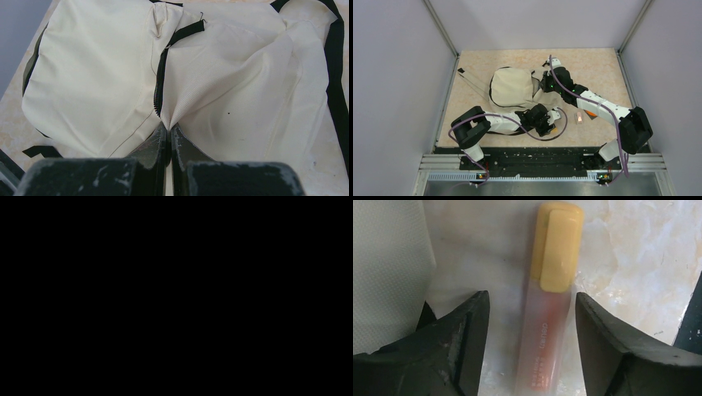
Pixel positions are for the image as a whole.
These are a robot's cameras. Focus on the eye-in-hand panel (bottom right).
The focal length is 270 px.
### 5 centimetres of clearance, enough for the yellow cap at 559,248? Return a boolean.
True

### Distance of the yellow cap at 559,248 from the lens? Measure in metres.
0.140

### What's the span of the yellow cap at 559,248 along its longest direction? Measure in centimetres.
4.7

